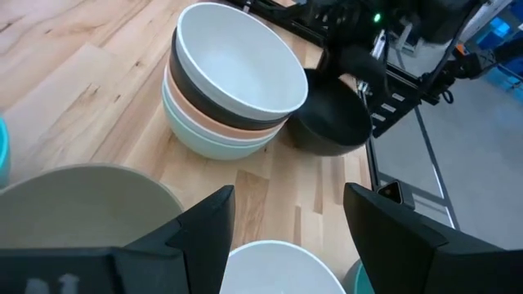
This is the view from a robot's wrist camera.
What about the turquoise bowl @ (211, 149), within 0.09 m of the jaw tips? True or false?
False.

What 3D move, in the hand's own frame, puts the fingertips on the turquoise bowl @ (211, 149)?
Left 0.066 m, down 0.040 m, forward 0.165 m.

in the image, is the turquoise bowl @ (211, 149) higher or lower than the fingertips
Higher.

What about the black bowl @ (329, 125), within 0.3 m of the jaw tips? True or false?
False.

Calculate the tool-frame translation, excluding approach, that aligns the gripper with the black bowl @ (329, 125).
Right 0.102 m, down 0.061 m.

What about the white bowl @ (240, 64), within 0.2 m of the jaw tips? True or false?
False.

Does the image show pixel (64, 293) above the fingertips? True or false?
False.

